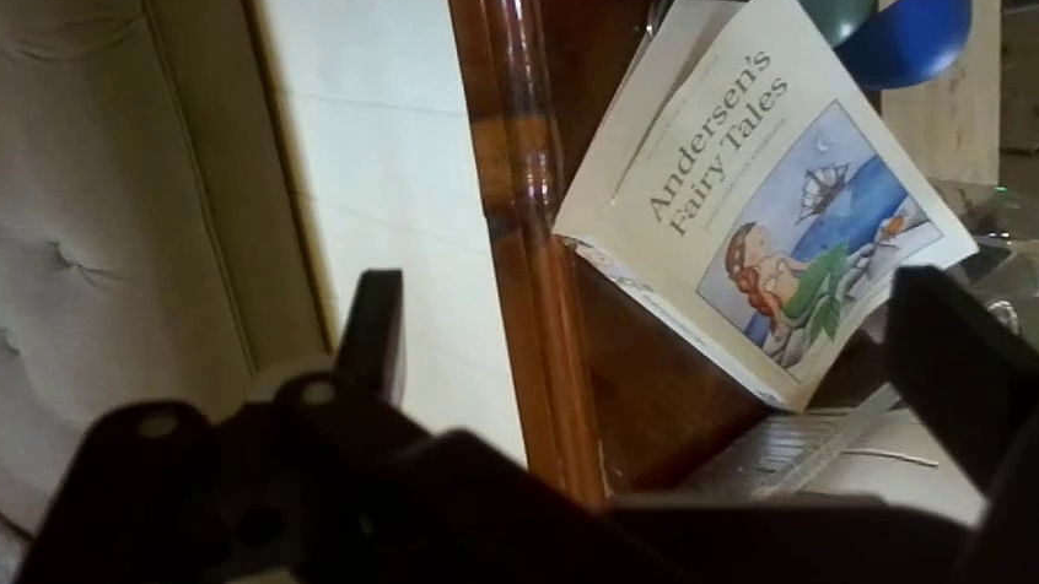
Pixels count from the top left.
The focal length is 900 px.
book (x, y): (773, 190)
